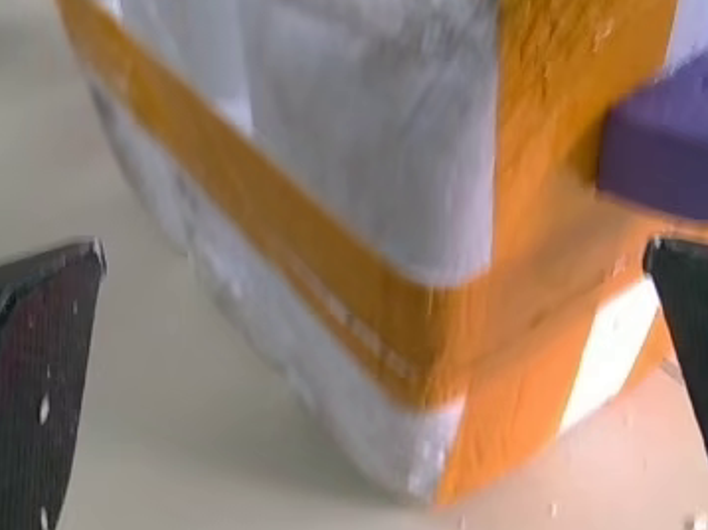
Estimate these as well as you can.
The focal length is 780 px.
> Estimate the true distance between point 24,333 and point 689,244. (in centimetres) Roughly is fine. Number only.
8
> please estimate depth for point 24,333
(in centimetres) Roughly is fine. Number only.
7
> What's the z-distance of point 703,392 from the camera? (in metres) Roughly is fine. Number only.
0.10
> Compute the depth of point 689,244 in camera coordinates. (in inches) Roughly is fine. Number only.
4
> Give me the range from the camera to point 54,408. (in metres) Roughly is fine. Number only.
0.08
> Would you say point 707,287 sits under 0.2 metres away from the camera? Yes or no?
yes
